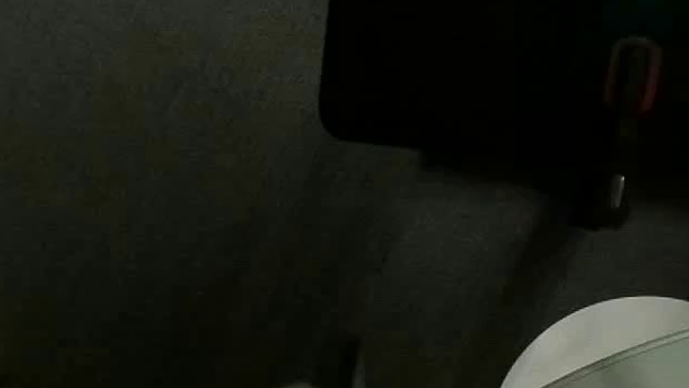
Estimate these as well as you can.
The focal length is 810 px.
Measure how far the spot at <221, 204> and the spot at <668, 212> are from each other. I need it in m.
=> 0.92
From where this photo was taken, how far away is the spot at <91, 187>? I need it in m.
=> 1.83
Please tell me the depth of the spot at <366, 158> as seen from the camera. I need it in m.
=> 1.68
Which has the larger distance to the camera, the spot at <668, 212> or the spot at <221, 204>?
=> spot at <221, 204>
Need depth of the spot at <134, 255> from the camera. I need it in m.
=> 1.81
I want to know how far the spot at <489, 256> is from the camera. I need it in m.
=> 1.62
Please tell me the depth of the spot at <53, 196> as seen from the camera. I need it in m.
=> 1.85
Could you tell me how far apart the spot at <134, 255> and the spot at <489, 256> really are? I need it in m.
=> 0.77
